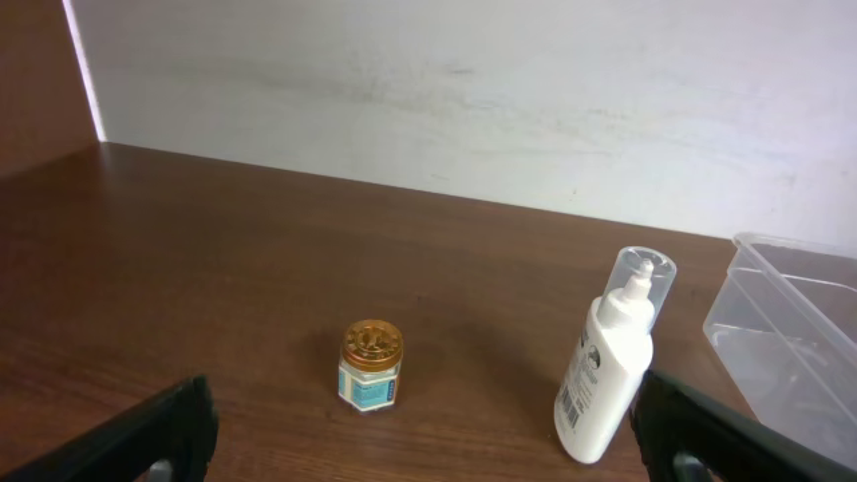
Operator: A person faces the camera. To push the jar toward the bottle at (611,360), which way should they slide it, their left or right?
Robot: Left
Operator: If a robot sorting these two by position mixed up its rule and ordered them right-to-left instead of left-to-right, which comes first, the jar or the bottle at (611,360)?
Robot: The bottle
